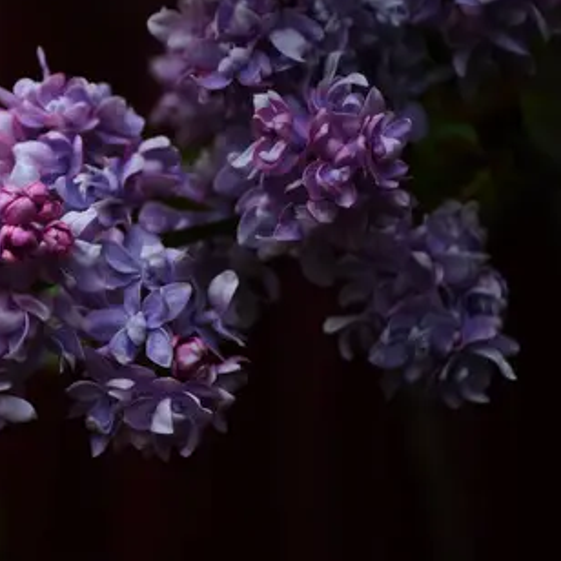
Q: How far back from the lens is the light purple flower at column 141, row 323?
A: 45.3 cm.
Q: With the gripper opened to 5 cm, will the purple lilac blossom at column 427, row 306 fit between the fingers? (Y/N)
A: Y.
Q: How much distance separates the camera from the purple lilac blossom at column 427, row 306?
A: 49.3 cm.
Q: width of the light purple flower at column 141, row 323?
A: 2.1 cm.
